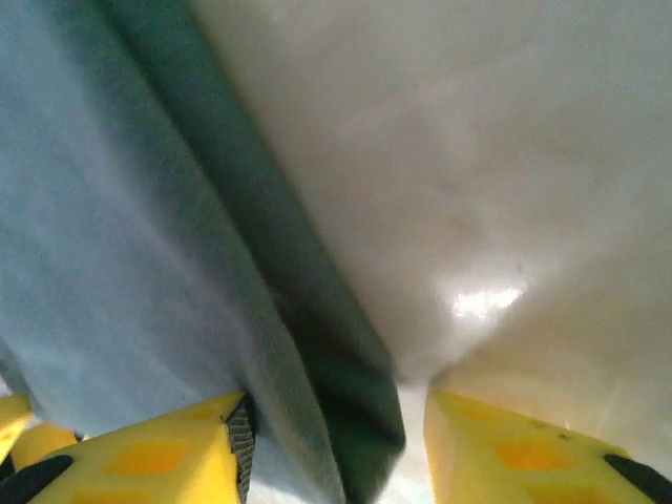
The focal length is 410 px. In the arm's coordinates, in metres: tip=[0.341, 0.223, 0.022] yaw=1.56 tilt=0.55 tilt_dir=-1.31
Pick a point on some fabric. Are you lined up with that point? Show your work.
Fabric: pixel (169, 280)
Spot straight below the gripper: (338, 412)
Gap right in the picture: about -0.038 m
Gap up in the picture: about 0.028 m
Picture right, in the arm's axes = (cos(yaw), sin(yaw)) = (cos(1.56), sin(1.56)) = (0.011, 1.000)
Picture up, in the arm's axes = (-sin(yaw), cos(yaw)) = (-1.000, 0.011)
Move = gap right * picture right + gap up * picture up = -0.038 * (0.011, 1.000) + 0.028 * (-1.000, 0.011) = (-0.028, -0.038) m
New position = tip + move = (0.341, 0.223) + (-0.028, -0.038) = (0.313, 0.185) m
Length of the move = sqrt((-0.028)^2 + (-0.038)^2) = 0.047 m
Lined up (within 0.02 m)? 0.047 >= 0.02, so no
